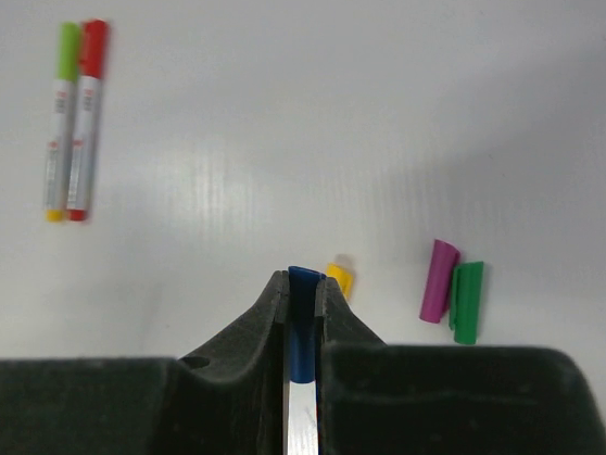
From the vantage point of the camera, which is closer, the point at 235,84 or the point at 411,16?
the point at 411,16

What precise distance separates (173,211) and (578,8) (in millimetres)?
254

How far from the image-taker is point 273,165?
0.256m

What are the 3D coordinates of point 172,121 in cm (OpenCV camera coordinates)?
(-8.5, -6.9, 28.3)

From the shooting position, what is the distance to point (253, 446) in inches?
2.74

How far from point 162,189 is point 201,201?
0.100 ft

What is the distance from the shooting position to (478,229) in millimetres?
215

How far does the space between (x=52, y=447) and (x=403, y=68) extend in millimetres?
243

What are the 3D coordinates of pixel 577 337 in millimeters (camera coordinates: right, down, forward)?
(131, 53, 195)

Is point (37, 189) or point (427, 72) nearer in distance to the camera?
point (427, 72)

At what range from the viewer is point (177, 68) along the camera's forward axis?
0.939 feet

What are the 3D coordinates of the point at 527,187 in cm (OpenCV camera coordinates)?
(11.4, -2.0, 21.0)

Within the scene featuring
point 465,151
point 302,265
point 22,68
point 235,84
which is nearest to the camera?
point 465,151

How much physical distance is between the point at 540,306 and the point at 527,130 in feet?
0.292

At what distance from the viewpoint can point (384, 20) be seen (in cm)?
24.4

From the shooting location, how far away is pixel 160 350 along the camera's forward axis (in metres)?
0.267

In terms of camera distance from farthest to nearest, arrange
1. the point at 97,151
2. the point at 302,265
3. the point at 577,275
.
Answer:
1. the point at 97,151
2. the point at 302,265
3. the point at 577,275

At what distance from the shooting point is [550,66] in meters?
0.212

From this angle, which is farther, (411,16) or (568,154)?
(411,16)

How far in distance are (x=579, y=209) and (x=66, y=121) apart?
0.325 m

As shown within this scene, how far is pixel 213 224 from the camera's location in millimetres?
265

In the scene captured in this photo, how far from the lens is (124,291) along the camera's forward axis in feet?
0.920

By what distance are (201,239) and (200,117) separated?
7.8 centimetres
